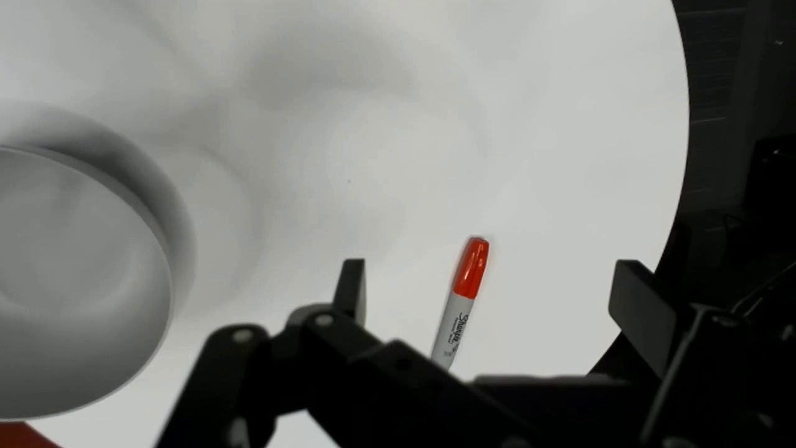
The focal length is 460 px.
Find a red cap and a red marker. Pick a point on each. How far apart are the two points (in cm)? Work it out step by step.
Red cap: at (474, 257), depth ≈ 38.5 cm
Red marker: at (462, 294), depth ≈ 39.1 cm
Offset in the image plane ≈ 3.4 cm
Depth offset = 39.1 - 38.5 = 0.6 cm
Distance = √(offset in the image plane² + depth offset²) = √(3.4² + 0.6²) = 3.5 cm
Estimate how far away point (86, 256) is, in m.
0.316
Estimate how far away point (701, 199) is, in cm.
146.1
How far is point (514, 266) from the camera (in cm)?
41.5
